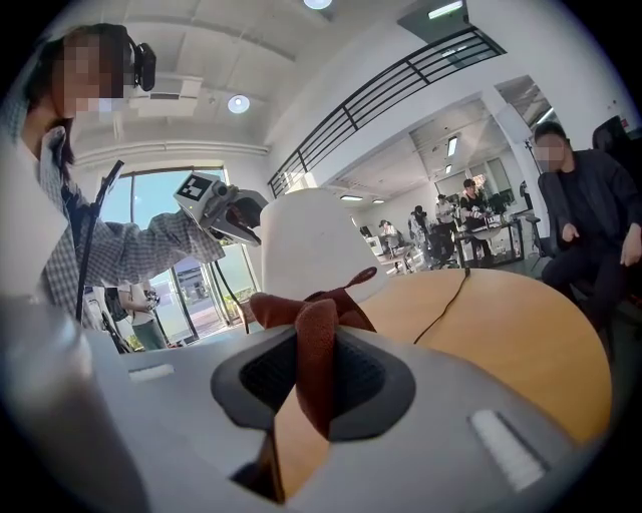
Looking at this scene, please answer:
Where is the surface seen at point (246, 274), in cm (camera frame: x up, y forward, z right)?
(-55.4, 364.1, -185.9)

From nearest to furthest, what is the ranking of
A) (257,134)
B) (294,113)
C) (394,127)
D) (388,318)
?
1. (388,318)
2. (394,127)
3. (294,113)
4. (257,134)

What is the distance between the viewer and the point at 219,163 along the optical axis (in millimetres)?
3510

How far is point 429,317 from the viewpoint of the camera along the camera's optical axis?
1.137 feet

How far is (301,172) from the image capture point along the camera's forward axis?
11.321 feet

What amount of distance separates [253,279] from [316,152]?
11.011ft

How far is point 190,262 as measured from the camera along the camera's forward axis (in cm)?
285.1

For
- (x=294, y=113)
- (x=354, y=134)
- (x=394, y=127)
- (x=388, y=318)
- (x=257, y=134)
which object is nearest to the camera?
(x=388, y=318)

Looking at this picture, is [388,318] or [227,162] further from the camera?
[227,162]

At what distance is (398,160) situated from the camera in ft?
9.470

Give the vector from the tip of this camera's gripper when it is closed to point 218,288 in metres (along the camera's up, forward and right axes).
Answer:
(-0.769, 2.962, -2.312)

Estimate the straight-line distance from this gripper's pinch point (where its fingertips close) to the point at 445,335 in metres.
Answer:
0.358

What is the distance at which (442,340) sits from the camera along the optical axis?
0.250m

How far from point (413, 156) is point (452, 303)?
12.505 ft

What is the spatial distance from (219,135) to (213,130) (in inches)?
10.22

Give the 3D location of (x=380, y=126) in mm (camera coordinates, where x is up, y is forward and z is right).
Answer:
(1998, 1891, 980)

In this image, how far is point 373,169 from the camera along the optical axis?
3.170 meters

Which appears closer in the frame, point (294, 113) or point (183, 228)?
point (183, 228)

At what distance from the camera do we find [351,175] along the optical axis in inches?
129.08

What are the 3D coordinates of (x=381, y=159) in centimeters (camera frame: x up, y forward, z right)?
(194.0, 274.1, 131.2)

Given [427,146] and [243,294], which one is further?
[243,294]

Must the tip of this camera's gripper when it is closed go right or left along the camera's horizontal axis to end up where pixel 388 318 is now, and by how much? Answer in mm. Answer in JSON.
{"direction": "right", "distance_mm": 229}

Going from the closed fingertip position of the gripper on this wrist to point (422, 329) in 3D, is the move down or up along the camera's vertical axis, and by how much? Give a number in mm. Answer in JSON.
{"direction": "down", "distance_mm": 142}

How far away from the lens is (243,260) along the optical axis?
12.037ft

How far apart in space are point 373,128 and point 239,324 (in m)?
4.624

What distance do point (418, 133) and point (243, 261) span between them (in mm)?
4728

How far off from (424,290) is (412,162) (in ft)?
13.058
